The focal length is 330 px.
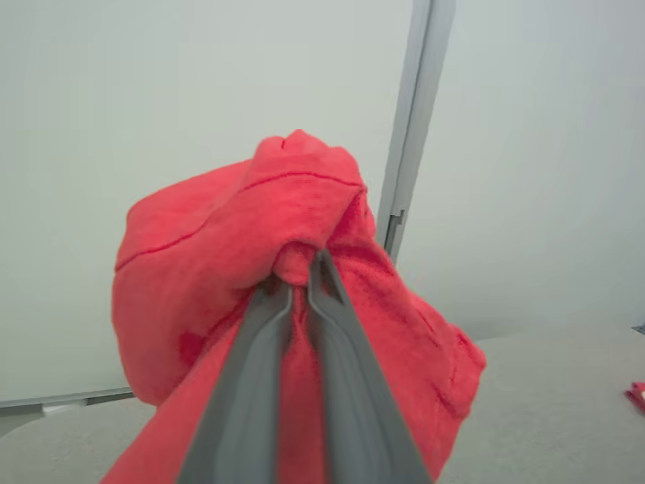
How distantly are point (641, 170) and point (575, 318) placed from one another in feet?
1.537

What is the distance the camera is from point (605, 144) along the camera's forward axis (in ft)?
2.305

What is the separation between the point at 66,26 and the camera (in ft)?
1.297

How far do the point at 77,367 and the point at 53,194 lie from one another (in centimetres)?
40.5

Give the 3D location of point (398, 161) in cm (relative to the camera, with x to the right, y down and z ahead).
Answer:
(14.1, -15.1, 61.8)

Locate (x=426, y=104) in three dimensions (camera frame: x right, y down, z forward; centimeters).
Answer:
(18.1, -24.1, 57.3)

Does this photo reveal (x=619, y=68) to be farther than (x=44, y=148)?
Yes

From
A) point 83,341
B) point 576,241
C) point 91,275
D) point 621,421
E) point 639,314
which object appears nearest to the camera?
point 621,421

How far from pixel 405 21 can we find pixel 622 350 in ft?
2.164

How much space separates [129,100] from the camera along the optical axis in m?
0.459

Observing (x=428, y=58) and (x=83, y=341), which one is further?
(x=83, y=341)

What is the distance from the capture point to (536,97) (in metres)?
0.611

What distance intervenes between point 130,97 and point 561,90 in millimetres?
754

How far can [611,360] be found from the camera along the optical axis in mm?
544

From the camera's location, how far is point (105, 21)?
40.5cm

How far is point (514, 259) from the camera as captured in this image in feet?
2.697

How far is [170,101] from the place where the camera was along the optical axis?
473 mm
